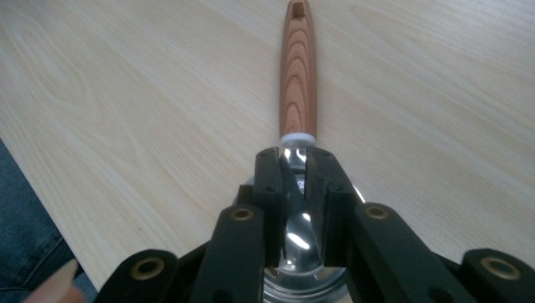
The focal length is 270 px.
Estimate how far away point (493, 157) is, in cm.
15.5
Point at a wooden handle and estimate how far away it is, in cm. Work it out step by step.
Location: (298, 62)
Edge pixels: (282, 68), (314, 68)
Span in the image = 314 - 282 = 32 px
Actual span ≈ 2.1 cm
Distance = focal length * actual span / span in the image = 270 * 2.1 / 32 = 17.7 cm
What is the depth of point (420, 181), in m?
0.157
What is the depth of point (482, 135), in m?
0.161
